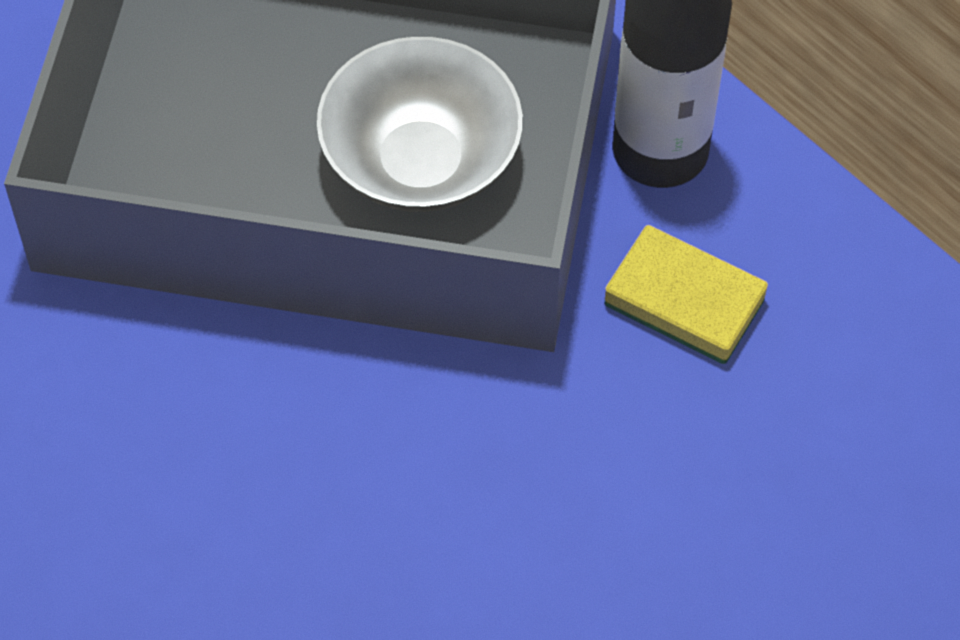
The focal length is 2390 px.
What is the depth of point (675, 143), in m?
1.792
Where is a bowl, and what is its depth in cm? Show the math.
Position in the image: (419, 123)
Edge pixels: (317, 124), (521, 124)
Size in pixels = 521 - 317 = 204 px
True size ~ 15.5 cm
Distance from the camera = focal length * true size / size in pixels = 2390 * 15.5 / 204 = 181.6 cm
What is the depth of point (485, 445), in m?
1.732
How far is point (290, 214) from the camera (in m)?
1.827
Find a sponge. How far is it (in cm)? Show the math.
Position in the image: (685, 294)
Edge pixels: (622, 262), (749, 325)
Size in pixels = sqrt((749 - 622)**2 + (325 - 262)**2) = 142 px
True size ~ 10.7 cm
Distance from the camera = focal length * true size / size in pixels = 2390 * 10.7 / 142 = 180.1 cm
